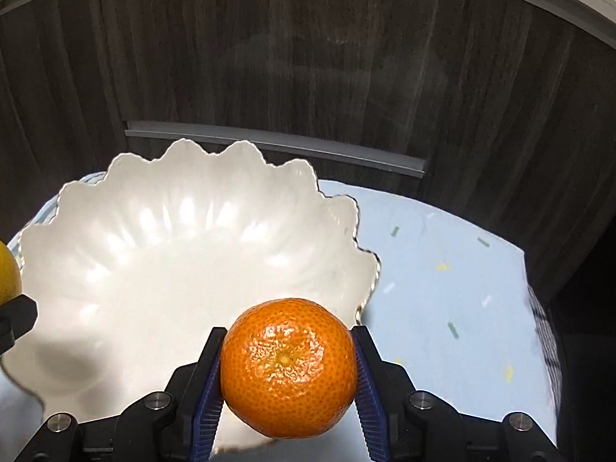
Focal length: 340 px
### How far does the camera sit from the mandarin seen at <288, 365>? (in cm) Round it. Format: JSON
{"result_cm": 9}

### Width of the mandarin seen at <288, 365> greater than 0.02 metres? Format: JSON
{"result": true}

